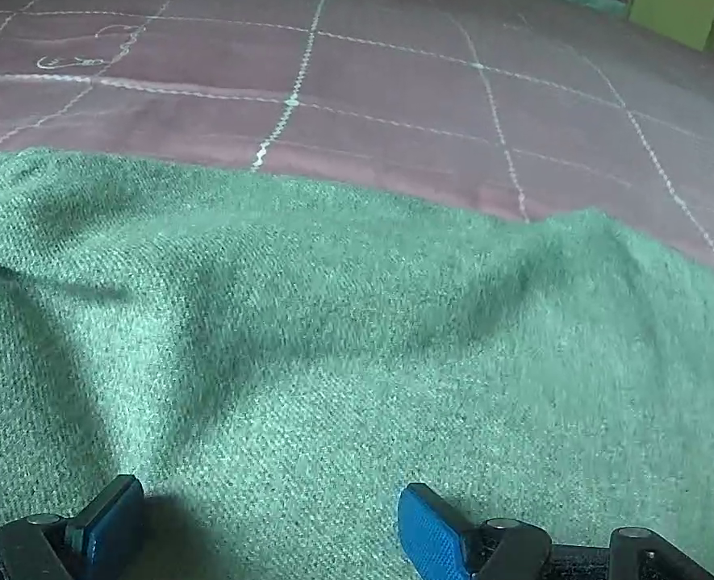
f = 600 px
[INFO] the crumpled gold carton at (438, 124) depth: Not found.
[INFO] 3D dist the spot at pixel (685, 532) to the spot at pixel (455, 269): 5.3 inches.
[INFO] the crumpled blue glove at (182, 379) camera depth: Crumpled blue glove not found.
